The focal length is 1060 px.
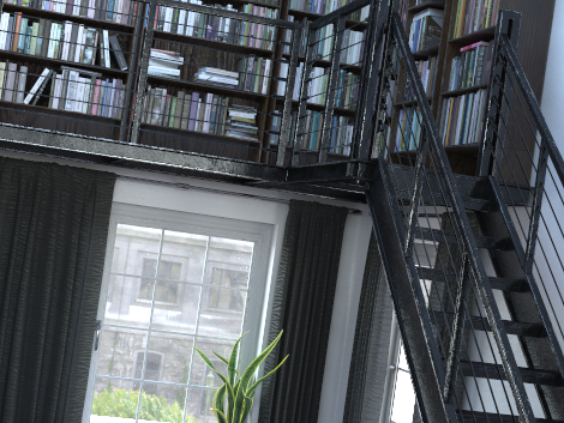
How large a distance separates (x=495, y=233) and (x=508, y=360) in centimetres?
149

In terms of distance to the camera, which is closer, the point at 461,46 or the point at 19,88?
the point at 461,46

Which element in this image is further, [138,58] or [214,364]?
[214,364]

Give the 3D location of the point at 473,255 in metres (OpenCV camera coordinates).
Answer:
(0.70, 0.16, 3.97)

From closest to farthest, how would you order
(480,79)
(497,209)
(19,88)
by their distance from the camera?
1. (497,209)
2. (480,79)
3. (19,88)

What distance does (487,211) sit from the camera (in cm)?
509

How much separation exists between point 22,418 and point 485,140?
11.0 ft

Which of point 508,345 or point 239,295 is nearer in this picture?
point 508,345

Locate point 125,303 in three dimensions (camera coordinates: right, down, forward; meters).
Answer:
(-1.03, 0.61, 6.96)

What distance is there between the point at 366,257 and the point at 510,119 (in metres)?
1.90

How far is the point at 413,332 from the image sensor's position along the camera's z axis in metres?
4.39

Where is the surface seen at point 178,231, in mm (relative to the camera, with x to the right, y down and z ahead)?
(-690, 136, 7035)

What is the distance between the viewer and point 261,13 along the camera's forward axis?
6.77 metres

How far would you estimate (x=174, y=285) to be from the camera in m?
7.05

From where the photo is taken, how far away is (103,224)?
21.9 feet

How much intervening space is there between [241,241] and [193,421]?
1.25 m

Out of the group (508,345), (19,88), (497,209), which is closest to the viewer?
(508,345)

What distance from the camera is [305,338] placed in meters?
7.03

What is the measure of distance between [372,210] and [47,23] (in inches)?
102

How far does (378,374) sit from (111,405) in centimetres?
177

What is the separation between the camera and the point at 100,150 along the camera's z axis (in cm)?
584

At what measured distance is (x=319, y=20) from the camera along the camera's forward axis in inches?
234

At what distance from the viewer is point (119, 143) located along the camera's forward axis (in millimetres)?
5841
